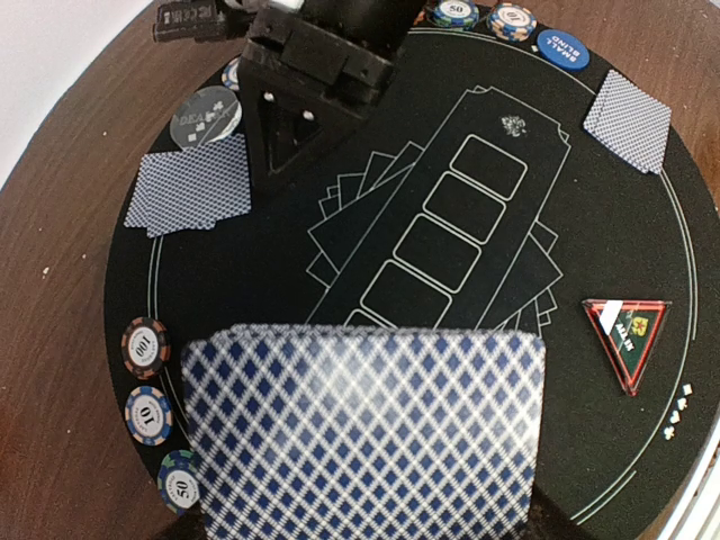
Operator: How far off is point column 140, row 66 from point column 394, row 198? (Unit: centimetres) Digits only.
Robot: 30.8
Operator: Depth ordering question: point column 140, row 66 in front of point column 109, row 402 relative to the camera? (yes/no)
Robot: no
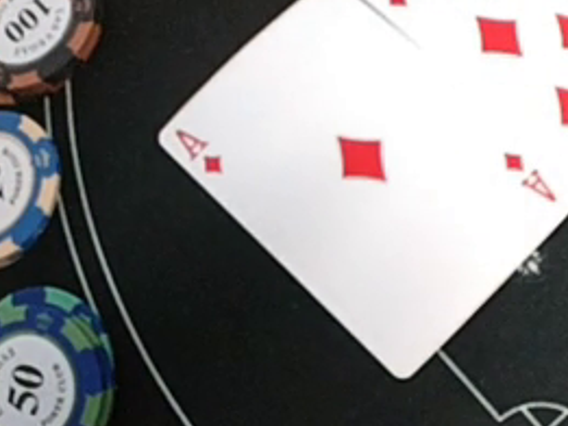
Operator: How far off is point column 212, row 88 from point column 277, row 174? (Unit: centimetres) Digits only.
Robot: 2.9
